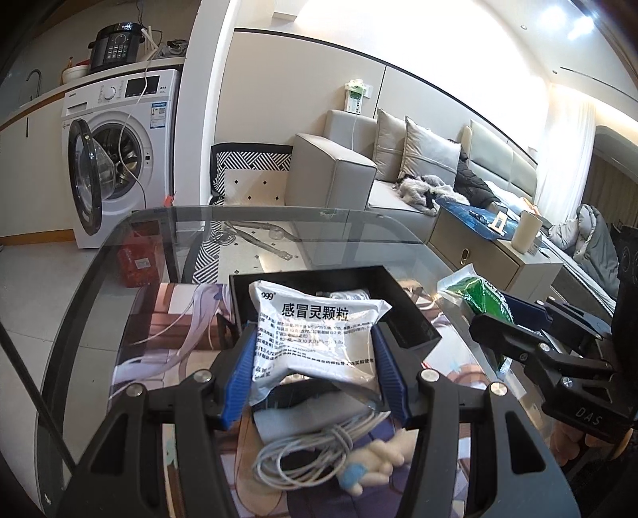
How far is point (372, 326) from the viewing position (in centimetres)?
11.9

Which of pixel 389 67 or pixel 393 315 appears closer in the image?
pixel 393 315

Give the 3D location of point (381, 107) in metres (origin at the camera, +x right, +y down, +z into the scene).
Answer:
(0.448, -1.117, 1.434)

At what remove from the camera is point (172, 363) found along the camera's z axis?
20.3 centimetres

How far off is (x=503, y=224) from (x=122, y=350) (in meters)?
1.04

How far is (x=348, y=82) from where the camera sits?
49.53 inches

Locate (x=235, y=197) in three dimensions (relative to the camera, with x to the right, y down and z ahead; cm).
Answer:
(-56.2, -46.7, 157.2)

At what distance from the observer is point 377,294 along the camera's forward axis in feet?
0.95

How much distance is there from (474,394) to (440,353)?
0.828 ft

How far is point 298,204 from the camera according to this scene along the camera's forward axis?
132.7 cm

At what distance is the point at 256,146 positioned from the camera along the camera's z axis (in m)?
1.40

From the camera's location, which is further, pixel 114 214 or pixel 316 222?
pixel 114 214

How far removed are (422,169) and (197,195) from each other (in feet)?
4.00

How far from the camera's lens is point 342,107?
1.38 m

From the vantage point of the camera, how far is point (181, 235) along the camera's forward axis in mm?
403

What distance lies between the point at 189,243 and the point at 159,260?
7.2 cm

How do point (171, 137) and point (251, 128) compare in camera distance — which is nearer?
point (171, 137)
